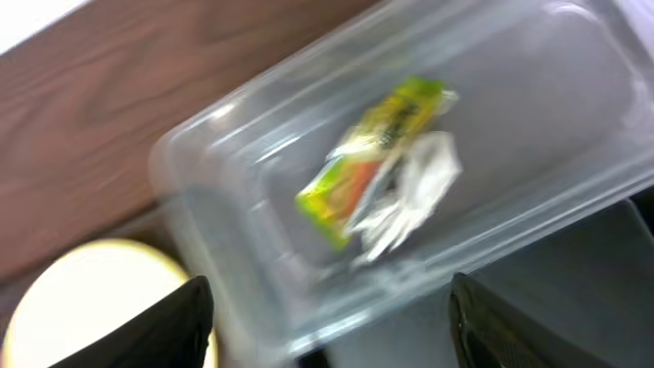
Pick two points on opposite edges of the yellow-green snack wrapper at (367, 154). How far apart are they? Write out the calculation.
Physical span ≈ 13.8 cm
Opposite edges: (317, 226), (420, 78)
Span in pixels = √((420 − 317)² + (226 − 78)²) = 180 px
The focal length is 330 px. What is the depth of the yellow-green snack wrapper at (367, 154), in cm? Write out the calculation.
Distance = focal length × physical span / span in pixels = 330 × 13.8 / 180 = 25.3 cm
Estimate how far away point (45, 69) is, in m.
0.32
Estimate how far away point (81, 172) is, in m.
0.31
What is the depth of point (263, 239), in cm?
27.0
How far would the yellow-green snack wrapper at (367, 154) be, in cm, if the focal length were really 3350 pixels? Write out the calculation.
Distance = focal length × physical span / span in pixels = 3350 × 13.8 / 180 = 256.8 cm
